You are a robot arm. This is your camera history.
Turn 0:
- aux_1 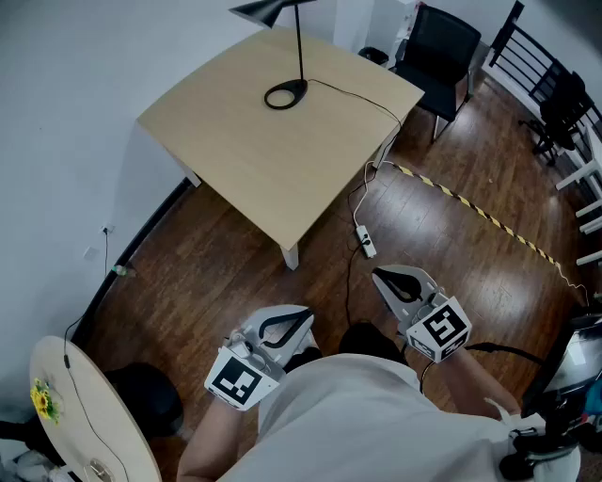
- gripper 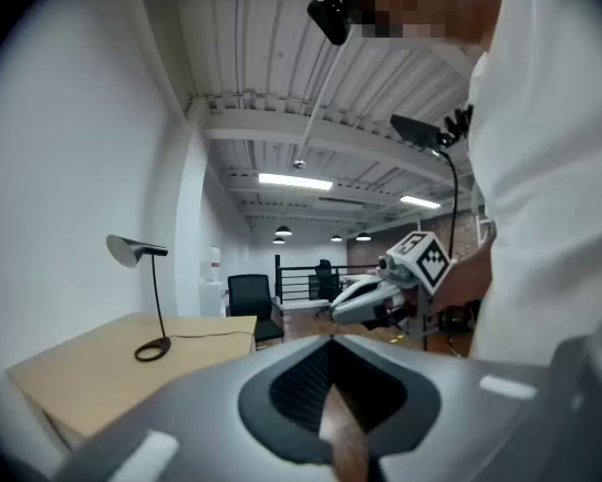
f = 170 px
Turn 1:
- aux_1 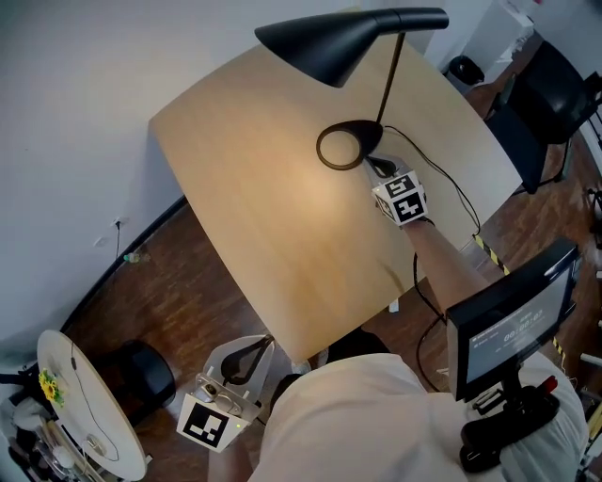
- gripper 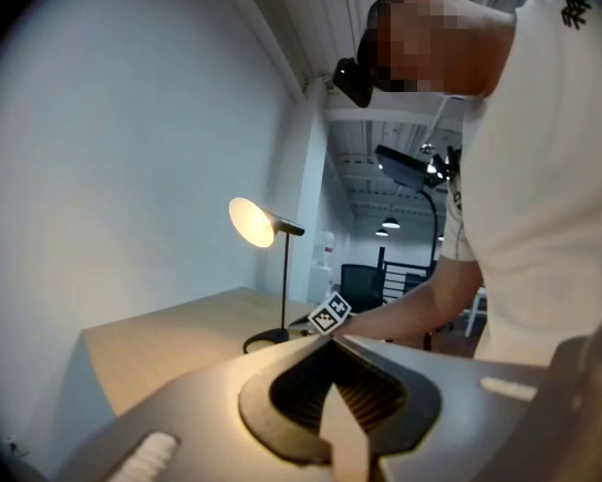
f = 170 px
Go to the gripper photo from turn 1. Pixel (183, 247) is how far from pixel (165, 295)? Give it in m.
0.24 m
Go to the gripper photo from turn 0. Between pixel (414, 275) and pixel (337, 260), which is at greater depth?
pixel (337, 260)
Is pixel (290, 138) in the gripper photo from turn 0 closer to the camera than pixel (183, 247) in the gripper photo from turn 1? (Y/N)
N
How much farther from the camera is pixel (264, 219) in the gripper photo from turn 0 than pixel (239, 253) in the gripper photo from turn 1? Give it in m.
3.46 m
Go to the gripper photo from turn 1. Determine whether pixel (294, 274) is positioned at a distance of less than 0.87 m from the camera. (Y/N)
N
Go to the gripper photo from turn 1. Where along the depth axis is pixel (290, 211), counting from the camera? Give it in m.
1.35 m
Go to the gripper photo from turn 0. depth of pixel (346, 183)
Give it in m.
3.61 m
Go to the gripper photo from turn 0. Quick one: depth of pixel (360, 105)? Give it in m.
1.56 m
